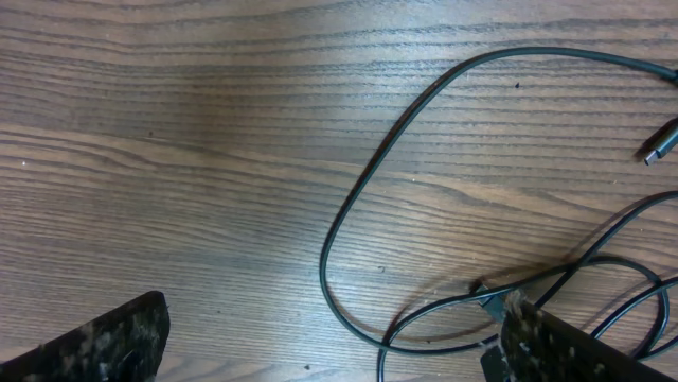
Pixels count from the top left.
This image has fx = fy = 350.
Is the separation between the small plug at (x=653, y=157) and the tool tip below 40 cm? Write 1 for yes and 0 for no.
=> 1
